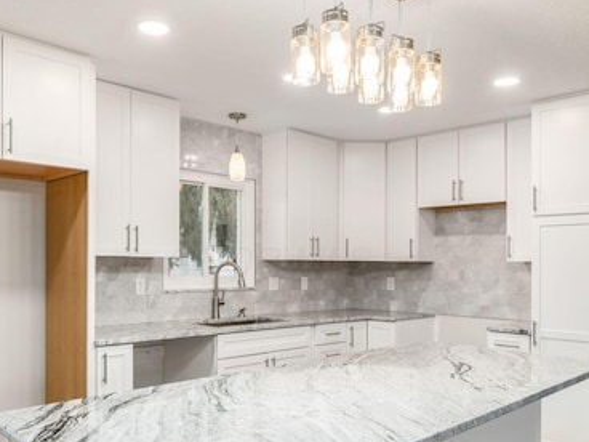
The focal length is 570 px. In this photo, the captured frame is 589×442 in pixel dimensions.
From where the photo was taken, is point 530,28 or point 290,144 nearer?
point 530,28

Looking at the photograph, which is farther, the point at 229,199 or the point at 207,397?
the point at 229,199

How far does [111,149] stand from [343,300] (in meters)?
2.81

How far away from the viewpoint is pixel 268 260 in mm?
4726

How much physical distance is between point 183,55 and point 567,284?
2767 mm

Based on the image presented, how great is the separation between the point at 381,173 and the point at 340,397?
11.6 ft

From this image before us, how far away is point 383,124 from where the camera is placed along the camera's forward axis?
14.9 ft

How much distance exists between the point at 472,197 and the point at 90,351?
308cm

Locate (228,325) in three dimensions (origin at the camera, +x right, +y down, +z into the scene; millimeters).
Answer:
(-467, 736, 3961)

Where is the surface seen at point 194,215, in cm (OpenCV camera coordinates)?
(-77, -4, 436)

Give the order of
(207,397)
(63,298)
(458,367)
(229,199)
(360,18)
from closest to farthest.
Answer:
(207,397)
(458,367)
(360,18)
(63,298)
(229,199)

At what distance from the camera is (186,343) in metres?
3.82

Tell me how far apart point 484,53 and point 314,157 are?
1987 millimetres

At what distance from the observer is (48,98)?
2.84 m

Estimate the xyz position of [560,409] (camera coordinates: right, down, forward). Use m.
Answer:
(1.74, 1.24, 3.77)

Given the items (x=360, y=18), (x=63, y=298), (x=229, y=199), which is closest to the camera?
(x=360, y=18)

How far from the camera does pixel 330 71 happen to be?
1769 mm

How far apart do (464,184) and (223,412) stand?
352 cm

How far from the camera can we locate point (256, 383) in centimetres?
193

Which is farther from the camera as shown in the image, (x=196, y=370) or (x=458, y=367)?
(x=196, y=370)

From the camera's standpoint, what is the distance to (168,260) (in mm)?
4105

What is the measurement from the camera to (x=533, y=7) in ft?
8.27

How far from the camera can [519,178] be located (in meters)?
4.33
